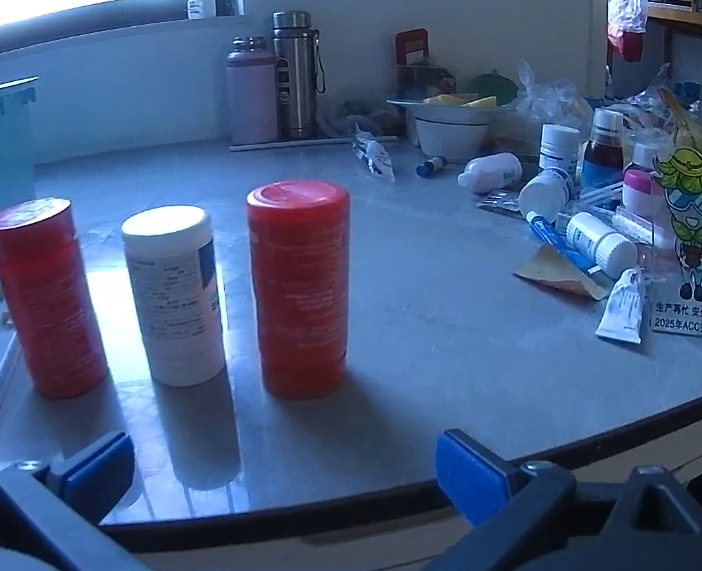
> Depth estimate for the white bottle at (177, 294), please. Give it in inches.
I'd say 9.7 in.
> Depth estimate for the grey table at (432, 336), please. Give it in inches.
I'd say 12.9 in.
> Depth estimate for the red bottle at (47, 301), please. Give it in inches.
I'd say 9.0 in.
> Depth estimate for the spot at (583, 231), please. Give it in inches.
I'd say 17.1 in.
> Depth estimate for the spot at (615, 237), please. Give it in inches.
I'd say 15.9 in.
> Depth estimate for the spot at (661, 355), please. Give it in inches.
I'd say 12.2 in.
